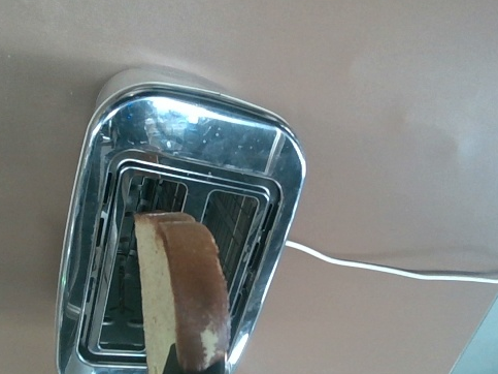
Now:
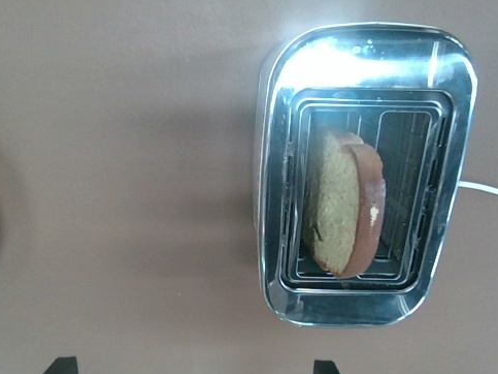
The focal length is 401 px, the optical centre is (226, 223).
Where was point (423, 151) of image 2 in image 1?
[247, 232]
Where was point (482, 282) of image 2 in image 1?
[292, 332]
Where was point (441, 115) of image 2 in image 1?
[269, 201]
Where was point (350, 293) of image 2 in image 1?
hidden
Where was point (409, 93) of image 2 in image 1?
[241, 175]
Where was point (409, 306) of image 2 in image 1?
out of view
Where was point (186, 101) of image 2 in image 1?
[1, 105]
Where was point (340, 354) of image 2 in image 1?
out of view
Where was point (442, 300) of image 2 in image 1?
[257, 346]
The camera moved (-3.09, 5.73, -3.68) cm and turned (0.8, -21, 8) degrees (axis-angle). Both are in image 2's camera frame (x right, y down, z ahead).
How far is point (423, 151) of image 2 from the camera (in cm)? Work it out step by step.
In image 1: (247, 232)
Lens distortion: small
Corrected for the turn = (247, 232) rotated by (-0.8, 21, -8) degrees = (406, 224)
Disparity in y = 224 − 151 = 73 px
Pixels from centre = 224 − 223 = 1 px
Depth = (focal length × move down − pixels from centre × move ahead) / disparity = (401 × 5.73 − 1 × (-3.68)) / 73 = (2297.73 − (-3.68)) / 73 = 2301.41 / 73 = 31.5 cm
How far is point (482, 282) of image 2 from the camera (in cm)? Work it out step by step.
In image 1: (292, 332)
Lens distortion: small
Corrected for the turn = (292, 332) rotated by (-0.8, 21, -8) degrees = (480, 332)
Disparity in y = 332 − 282 = 50 px
Pixels from centre = 332 − 223 = 109 px
Depth = (focal length × move down − pixels from centre × move ahead) / disparity = (401 × 5.73 − 109 × (-3.68)) / 50 = (2297.73 − (-401.12)) / 50 = 2698.85 / 50 = 54.0 cm
